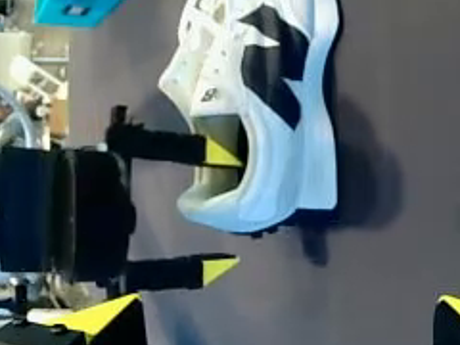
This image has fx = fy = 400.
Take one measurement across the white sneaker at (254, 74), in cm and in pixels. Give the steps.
True span ≈ 13.2 cm
Edges: (163, 73), (323, 75)
Span in pixels = sqrt((323 - 163)^2 + (75 - 73)^2) = 160 px
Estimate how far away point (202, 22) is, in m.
0.29
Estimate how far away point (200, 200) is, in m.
0.30
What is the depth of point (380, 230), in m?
0.31
